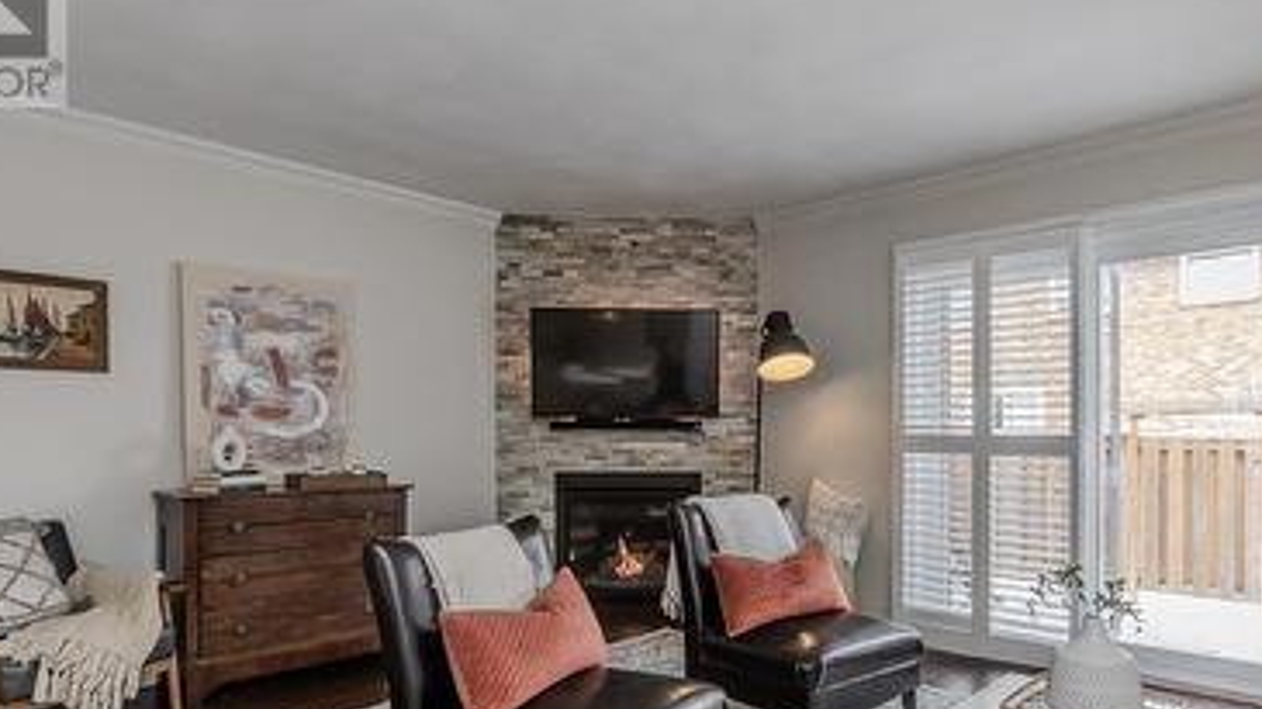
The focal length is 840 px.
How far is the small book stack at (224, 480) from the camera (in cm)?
382.7
